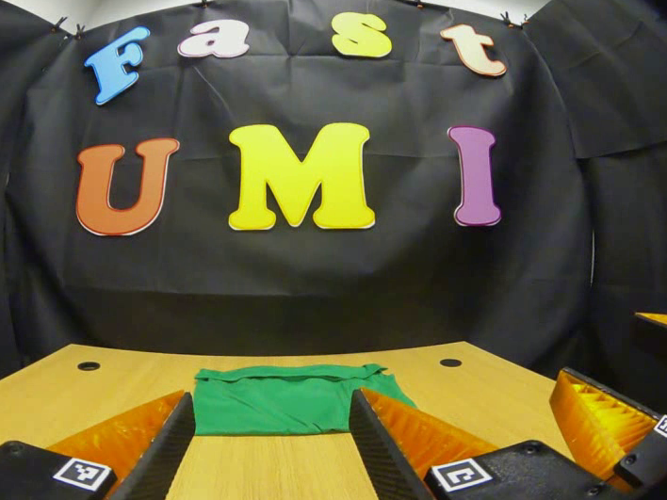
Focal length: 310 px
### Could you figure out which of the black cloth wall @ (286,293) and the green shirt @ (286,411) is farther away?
black cloth wall

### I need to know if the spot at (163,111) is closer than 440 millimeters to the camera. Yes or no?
no

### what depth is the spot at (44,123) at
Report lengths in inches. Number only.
20.0

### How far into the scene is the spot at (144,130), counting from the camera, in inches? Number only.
23.8

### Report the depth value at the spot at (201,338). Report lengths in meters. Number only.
0.618

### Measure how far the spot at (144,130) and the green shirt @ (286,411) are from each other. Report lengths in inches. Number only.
30.9

